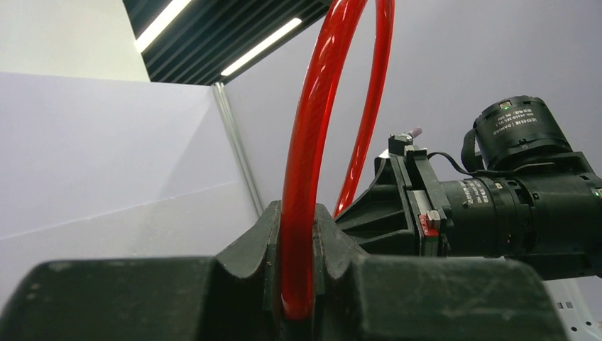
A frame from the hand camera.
Camera distance of the spot at pixel [234, 143]?
=> 110.3 cm
Camera distance of the spot at pixel [586, 99]?
=> 58.9 cm
Camera distance of the spot at pixel [35, 139]?
=> 65.9 cm
Camera distance of the spot at pixel [144, 217]?
=> 79.1 cm
Camera distance of the spot at pixel [110, 49]?
=> 97.8 cm
